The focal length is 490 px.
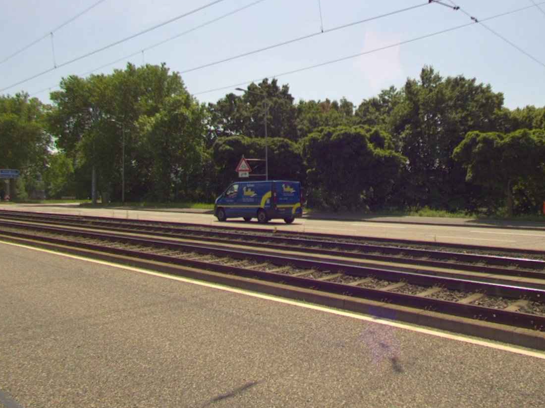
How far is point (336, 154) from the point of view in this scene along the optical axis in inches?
1182

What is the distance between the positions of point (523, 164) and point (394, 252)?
14.8m

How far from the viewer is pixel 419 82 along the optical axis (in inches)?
1762

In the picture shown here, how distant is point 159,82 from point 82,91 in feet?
38.1

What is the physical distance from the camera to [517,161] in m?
23.3

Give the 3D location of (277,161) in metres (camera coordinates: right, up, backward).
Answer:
(0.42, 3.04, -36.68)

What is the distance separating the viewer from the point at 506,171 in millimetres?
23326

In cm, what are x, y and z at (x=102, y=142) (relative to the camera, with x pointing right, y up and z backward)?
(-1913, 687, -5805)

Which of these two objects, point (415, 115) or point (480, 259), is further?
point (415, 115)

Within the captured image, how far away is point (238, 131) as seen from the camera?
167 feet

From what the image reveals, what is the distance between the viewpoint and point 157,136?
164 ft

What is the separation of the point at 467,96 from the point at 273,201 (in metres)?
29.5

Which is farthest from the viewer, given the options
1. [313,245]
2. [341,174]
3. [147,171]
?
[147,171]

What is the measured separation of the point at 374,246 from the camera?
1301 cm

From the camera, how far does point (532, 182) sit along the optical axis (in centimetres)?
2352

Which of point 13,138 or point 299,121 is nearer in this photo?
point 299,121

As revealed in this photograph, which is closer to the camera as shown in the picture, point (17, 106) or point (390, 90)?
point (390, 90)

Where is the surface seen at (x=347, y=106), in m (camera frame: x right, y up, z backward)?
(8.53, 10.74, -54.93)

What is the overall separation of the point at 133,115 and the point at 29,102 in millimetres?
30802

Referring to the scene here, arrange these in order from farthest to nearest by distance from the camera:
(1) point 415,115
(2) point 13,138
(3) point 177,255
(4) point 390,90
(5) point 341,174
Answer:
(2) point 13,138 > (4) point 390,90 > (1) point 415,115 > (5) point 341,174 > (3) point 177,255

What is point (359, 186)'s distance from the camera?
104 feet

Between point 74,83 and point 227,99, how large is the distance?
26.9m

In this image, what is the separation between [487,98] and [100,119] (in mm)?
48821
